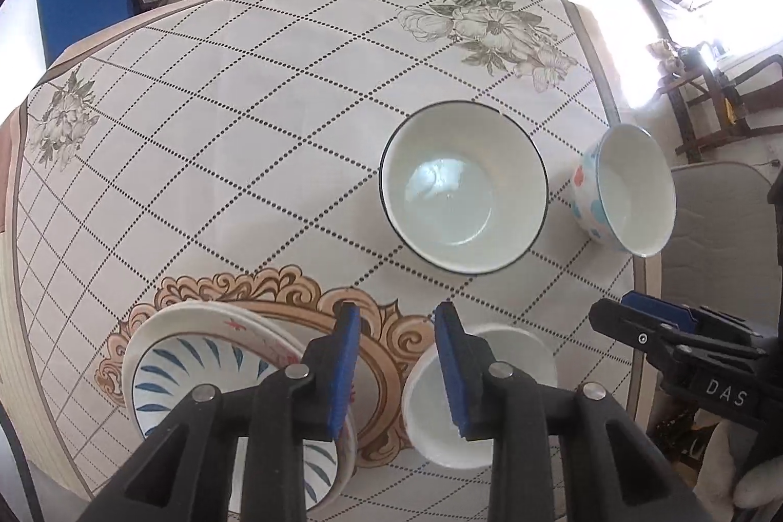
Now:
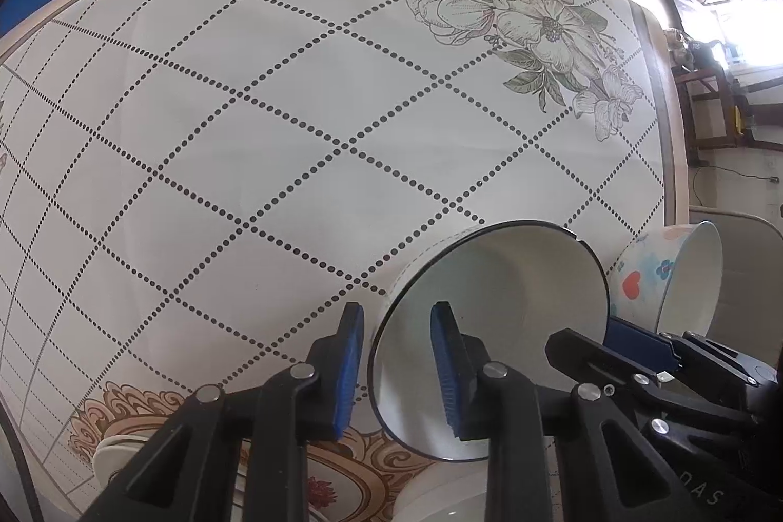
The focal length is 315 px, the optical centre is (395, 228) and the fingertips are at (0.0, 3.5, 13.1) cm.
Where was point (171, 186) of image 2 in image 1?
[255, 121]
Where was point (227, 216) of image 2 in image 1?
[292, 135]
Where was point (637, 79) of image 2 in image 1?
[570, 53]
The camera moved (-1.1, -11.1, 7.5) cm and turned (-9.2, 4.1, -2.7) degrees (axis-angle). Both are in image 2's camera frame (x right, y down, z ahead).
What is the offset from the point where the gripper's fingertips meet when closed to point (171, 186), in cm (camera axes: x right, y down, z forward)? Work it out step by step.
In image 1: (255, 121)
Lens distortion: too large to triangulate
Depth by eye ≈ 13.6 cm
Right of the camera ≈ -11.9 cm
Down from the camera ≈ -2.3 cm
Offset = (right, down, depth) - fingertips = (-11.9, -2.3, 13.6) - (0.0, 3.5, 13.1) = (-11.9, -5.8, 0.5) cm
If I closed now, would that point be between the fingertips? no
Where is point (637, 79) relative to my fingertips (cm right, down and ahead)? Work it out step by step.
In image 1: (570, 53)
Lens distortion: too large to triangulate
Depth by eye ≈ 18.5 cm
Right of the camera ≈ 20.5 cm
Down from the camera ≈ -12.6 cm
Offset = (right, down, depth) - fingertips = (20.5, -12.6, 18.5) - (0.0, 3.5, 13.1) = (20.5, -16.1, 5.4) cm
If I closed now, would that point be between the fingertips? no
